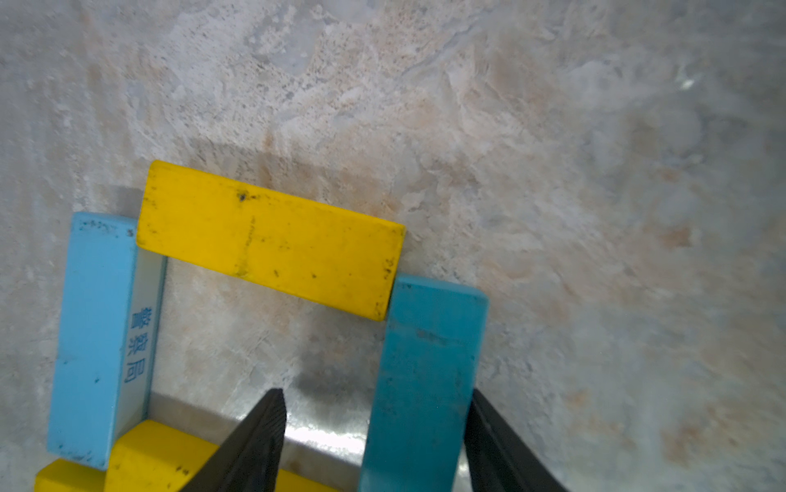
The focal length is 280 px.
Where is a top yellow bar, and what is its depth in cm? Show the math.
Position in the image: (268, 238)
Edge pixels: (141, 206), (395, 274)
Apparent size = sqrt((395 - 141)**2 + (274 - 206)**2) = 263 px
Physical size ~ 9.1 cm
Depth = focal length * physical size / apparent size = 280 * 9.1 / 263 = 9.7 cm
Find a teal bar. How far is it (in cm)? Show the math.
Position in the image: (425, 383)
Edge pixels: (377, 382), (471, 398)
Apparent size = sqrt((471 - 377)**2 + (398 - 382)**2) = 95 px
Physical size ~ 3.0 cm
Depth = focal length * physical size / apparent size = 280 * 3.0 / 95 = 8.8 cm
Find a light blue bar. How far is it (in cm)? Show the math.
Position in the image: (97, 336)
Edge pixels: (89, 466), (123, 217)
Apparent size = sqrt((123 - 89)**2 + (466 - 217)**2) = 251 px
Physical size ~ 8.9 cm
Depth = focal length * physical size / apparent size = 280 * 8.9 / 251 = 9.9 cm
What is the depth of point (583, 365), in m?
0.093
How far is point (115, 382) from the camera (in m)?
0.101
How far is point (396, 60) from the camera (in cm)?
9.9
